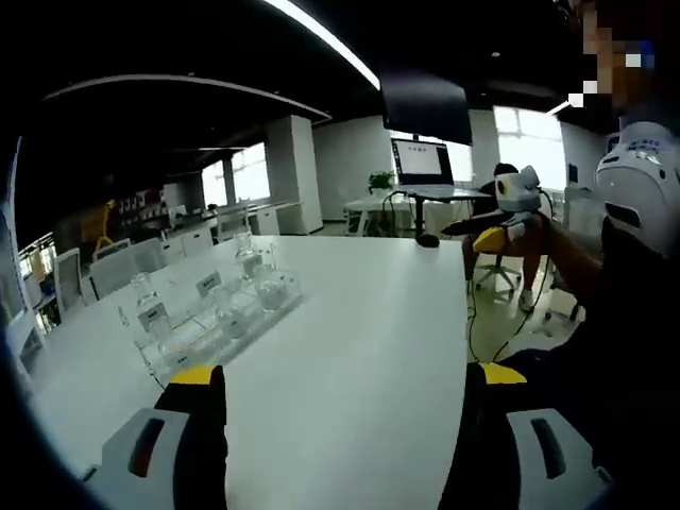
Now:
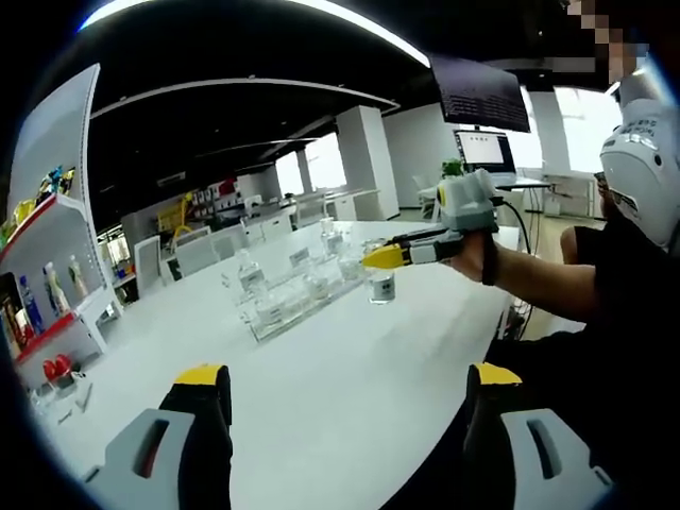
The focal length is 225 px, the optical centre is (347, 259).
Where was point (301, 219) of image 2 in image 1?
[222, 232]
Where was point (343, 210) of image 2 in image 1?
[266, 223]
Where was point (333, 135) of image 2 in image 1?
[261, 145]
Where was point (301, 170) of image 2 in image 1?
[226, 181]
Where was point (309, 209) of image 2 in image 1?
[231, 222]
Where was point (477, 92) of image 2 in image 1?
[423, 102]
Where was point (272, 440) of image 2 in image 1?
out of view
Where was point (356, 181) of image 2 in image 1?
[280, 193]
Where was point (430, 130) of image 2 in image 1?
[360, 143]
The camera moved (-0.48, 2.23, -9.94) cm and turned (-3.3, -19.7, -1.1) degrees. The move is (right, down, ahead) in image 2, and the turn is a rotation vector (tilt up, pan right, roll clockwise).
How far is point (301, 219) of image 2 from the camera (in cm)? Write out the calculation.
Match in image 1: (222, 232)
Lens distortion: too large to triangulate
Estimated depth ~ 287.2 cm
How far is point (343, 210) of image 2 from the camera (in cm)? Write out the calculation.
Match in image 1: (266, 223)
Lens distortion: small
Corrected for the turn = (266, 223) rotated by (3.3, 19.7, 1.1) degrees = (347, 211)
Shift in x = 347 - 343 = 4 px, too small to triangulate
Estimated depth ~ 340.4 cm
